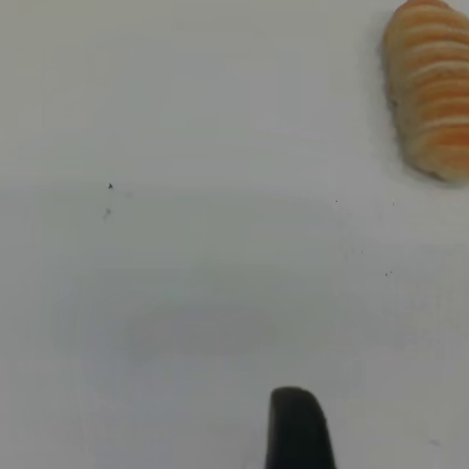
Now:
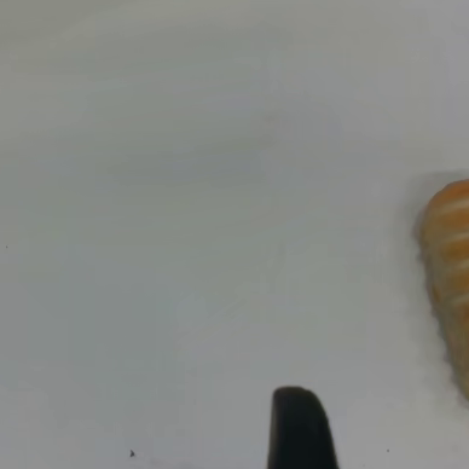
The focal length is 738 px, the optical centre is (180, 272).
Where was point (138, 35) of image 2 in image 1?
out of view
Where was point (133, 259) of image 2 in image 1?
[128, 47]
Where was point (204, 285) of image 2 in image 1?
[189, 72]
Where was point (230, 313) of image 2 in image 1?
[209, 94]
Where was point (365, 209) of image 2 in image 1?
[336, 30]
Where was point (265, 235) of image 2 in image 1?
[247, 40]
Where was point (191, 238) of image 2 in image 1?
[182, 37]
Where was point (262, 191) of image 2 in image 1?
[248, 10]
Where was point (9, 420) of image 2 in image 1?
[0, 154]
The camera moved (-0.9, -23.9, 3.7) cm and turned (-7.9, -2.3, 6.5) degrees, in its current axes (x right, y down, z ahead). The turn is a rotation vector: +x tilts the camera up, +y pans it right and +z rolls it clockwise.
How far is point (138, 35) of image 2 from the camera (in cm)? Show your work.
In image 1: out of view, so can't triangulate
Estimated depth ~ 57.7 cm
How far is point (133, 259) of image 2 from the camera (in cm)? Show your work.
In image 1: (128, 47)
Lens distortion: small
Without the rotation = (128, 47) rotated by (7.9, 2.3, -6.5) degrees = (123, -63)
Parallax in y = -63 - 259 = -322 px
Pixels from centre = -63 - 272 = -335 px
Depth = (focal length * move down - pixels from centre * move ahead) / parallax = (738 * (-23.9) - (-335) * 3.7) / (-322) = (-17638.2 - (-1239.5)) / (-322) = -16398.7 / (-322) = 50.9 cm
